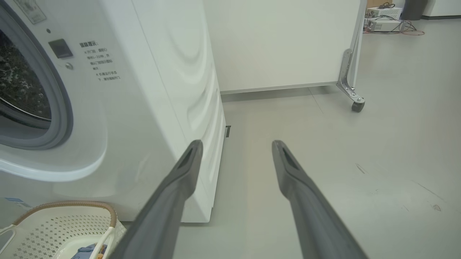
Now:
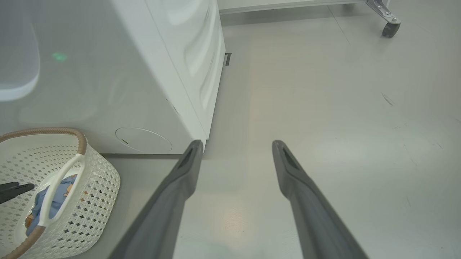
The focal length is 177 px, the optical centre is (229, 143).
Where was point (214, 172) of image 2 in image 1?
[219, 239]
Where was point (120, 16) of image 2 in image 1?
[167, 145]
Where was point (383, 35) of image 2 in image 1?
[352, 110]
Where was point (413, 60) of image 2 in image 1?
[379, 132]
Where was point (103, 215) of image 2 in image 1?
out of view
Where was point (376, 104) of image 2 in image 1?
[352, 172]
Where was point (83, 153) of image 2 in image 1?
[114, 226]
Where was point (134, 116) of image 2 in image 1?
hidden
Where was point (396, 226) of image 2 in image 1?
out of view
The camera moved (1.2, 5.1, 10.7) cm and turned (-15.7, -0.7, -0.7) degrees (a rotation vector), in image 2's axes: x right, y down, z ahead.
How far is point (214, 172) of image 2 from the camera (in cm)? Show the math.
Same point in image 1: (219, 239)
Lens distortion: small
Corrected for the turn = (219, 239) rotated by (15.7, 0.7, 0.7) degrees = (221, 183)
Disparity in y = 183 - 172 = 11 px
Pixels from centre = 183 - 143 = 40 px
Depth = (focal length × move down - pixels from centre × move ahead) / disparity = (177 × 5.1 - 40 × 10.7) / 11 = (902.7 - 428) / 11 = 474.7 / 11 = 43.2 cm
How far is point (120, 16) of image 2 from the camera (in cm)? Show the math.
Same point in image 1: (167, 145)
Lens distortion: small
Corrected for the turn = (167, 145) rotated by (15.7, 0.7, 0.7) degrees = (168, 95)
Disparity in y = 95 - 16 = 79 px
Pixels from centre = 95 - 143 = -48 px
Depth = (focal length × move down - pixels from centre × move ahead) / disparity = (177 × 5.1 - (-48) × 10.7) / 79 = (902.7 - (-513.6)) / 79 = 1416.3 / 79 = 17.9 cm
